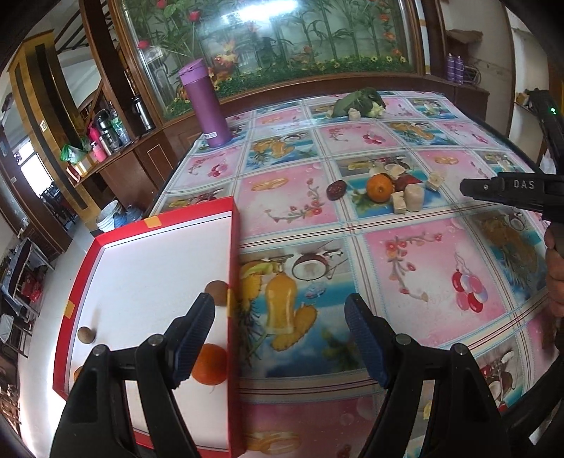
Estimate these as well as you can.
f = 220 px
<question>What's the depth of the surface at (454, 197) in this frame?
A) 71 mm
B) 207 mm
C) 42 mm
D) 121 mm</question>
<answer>B) 207 mm</answer>
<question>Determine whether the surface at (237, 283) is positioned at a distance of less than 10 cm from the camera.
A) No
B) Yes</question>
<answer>A) No</answer>
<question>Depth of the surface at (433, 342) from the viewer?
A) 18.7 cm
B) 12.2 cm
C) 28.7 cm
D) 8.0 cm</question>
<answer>B) 12.2 cm</answer>
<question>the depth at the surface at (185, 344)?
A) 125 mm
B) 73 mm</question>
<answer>B) 73 mm</answer>
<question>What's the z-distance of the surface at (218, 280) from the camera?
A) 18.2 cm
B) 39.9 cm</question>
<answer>A) 18.2 cm</answer>
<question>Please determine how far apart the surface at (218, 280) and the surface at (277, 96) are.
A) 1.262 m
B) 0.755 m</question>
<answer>A) 1.262 m</answer>
